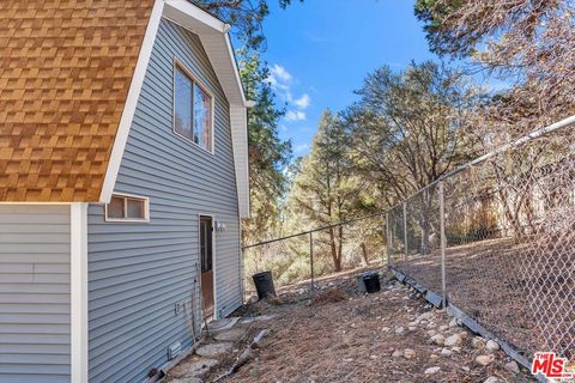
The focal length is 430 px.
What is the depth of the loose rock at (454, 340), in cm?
352.1
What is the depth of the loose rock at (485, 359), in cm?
307.2
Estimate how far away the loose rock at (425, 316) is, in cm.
447.3
